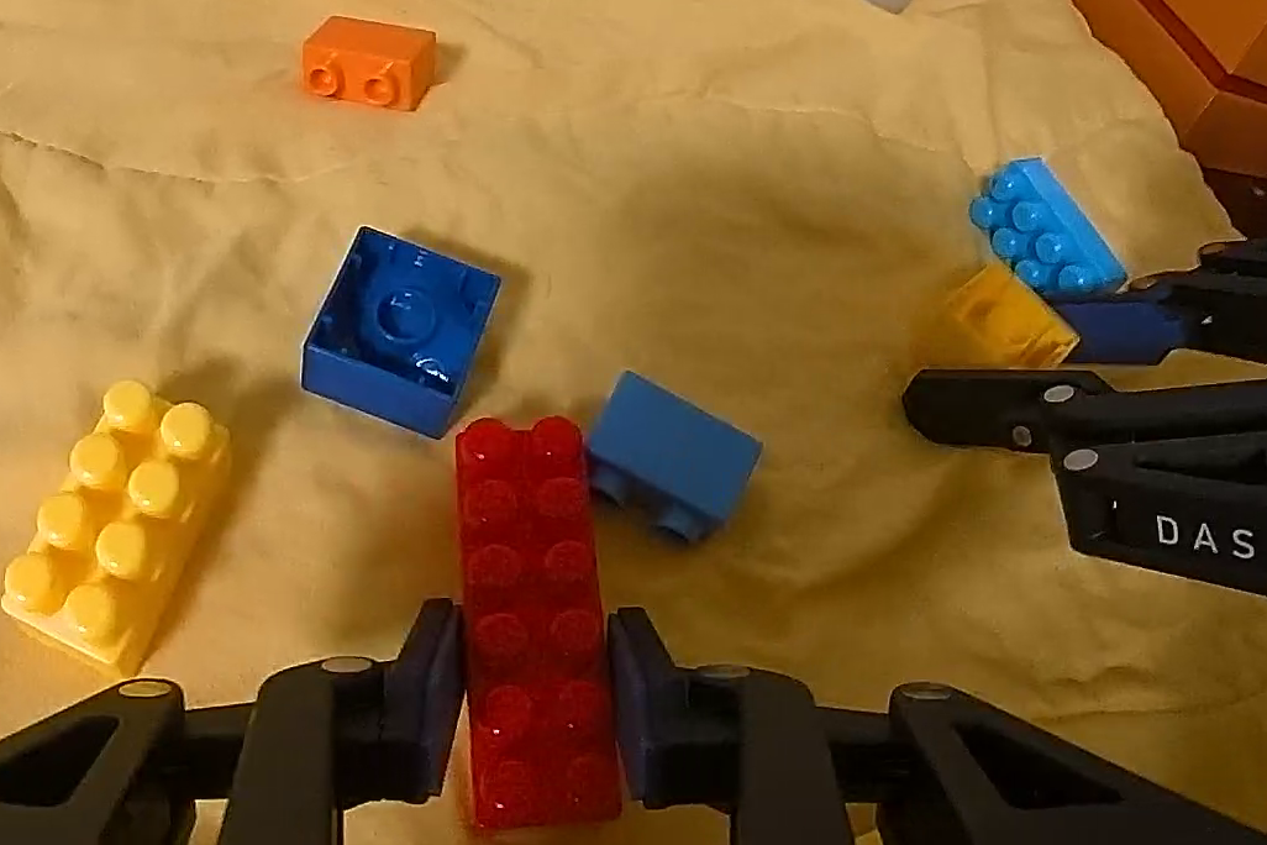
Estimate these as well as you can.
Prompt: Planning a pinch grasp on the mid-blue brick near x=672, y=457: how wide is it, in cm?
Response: It measures about 3.2 cm.

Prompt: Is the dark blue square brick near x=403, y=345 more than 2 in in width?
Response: No

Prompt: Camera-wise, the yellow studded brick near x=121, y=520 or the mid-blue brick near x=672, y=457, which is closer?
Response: It looks like the yellow studded brick is nearer.

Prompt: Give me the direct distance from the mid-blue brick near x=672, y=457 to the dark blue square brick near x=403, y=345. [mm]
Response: My estimate is 55 mm.

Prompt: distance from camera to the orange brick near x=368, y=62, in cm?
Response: Its depth is about 21.8 cm.

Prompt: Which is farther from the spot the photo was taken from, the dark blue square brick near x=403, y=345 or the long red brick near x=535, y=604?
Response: That would be the dark blue square brick.

